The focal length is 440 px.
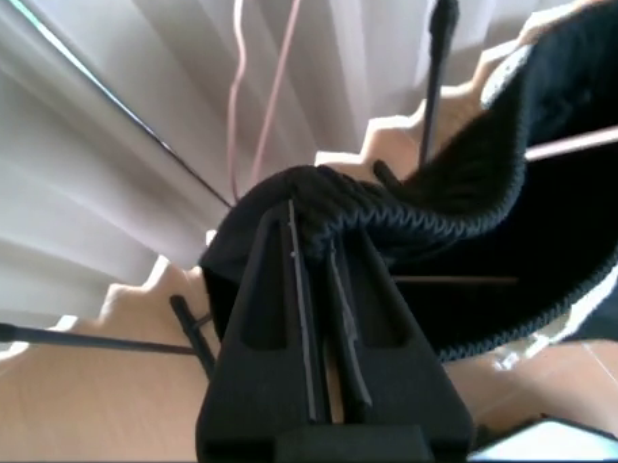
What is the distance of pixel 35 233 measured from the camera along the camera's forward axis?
90.6 cm

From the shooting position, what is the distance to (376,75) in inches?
48.48

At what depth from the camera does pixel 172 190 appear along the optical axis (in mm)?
1035

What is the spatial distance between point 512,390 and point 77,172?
3.775ft

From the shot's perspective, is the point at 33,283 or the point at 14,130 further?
the point at 33,283

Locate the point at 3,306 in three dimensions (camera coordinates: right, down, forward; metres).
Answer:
(-0.783, 0.193, 1.071)

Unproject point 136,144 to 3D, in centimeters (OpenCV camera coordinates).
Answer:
(-33.5, -16.9, 83.6)

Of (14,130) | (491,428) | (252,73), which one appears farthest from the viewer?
(491,428)

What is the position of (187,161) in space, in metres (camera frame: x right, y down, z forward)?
(-0.269, -0.154, 0.963)

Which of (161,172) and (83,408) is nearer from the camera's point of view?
(161,172)

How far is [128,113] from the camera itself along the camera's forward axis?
759 mm

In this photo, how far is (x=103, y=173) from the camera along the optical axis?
876mm

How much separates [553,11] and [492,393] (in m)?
1.139

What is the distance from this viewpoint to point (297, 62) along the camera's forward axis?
1.004m

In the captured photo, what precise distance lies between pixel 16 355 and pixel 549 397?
1.635m

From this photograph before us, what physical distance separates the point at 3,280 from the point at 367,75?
1057 millimetres

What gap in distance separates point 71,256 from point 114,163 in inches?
13.13

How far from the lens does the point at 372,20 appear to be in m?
1.042

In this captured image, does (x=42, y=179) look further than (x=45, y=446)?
No

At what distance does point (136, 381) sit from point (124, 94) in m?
0.959

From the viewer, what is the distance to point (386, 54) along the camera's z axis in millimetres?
1155

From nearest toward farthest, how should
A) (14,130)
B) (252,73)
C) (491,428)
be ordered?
(14,130), (252,73), (491,428)

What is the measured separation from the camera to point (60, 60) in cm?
61.9
